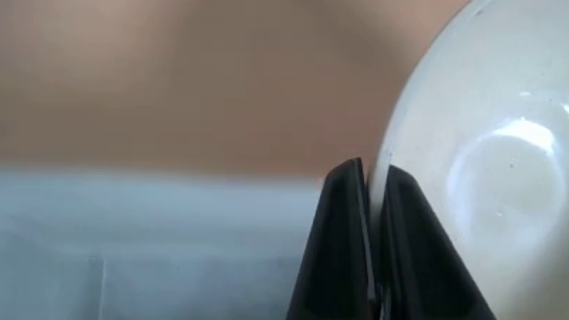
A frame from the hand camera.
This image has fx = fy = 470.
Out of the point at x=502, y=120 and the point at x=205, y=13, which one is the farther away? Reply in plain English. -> Of the point at x=502, y=120 and the point at x=205, y=13, the one with the larger depth is the point at x=205, y=13.
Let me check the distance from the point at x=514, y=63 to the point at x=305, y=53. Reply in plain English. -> The point at x=514, y=63 and the point at x=305, y=53 sit about 10.2 cm from each other.
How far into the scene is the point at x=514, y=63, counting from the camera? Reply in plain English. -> From the lens, the point at x=514, y=63 is about 15.2 cm away.
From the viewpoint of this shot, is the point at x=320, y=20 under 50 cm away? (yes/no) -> yes
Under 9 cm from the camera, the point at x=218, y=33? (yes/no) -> no
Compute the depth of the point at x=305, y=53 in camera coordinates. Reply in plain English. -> Measured from the camera, the point at x=305, y=53 is 22.6 cm away.
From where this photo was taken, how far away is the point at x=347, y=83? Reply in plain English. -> Along the camera's viewing axis, the point at x=347, y=83 is 23.0 cm out.
